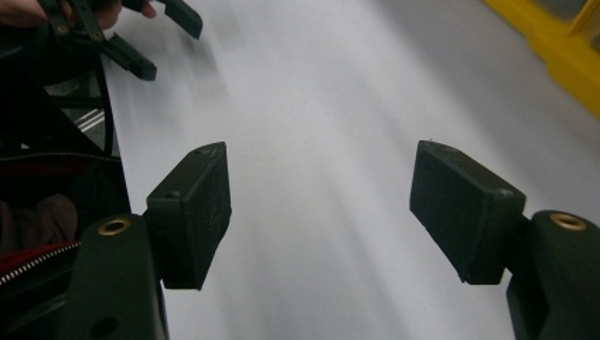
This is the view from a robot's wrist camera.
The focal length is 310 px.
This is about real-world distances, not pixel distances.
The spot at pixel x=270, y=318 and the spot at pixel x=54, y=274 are 6.8 inches apart.
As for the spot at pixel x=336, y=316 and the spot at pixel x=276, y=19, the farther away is the spot at pixel x=276, y=19.
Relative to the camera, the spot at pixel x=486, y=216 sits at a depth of 2.9 inches.
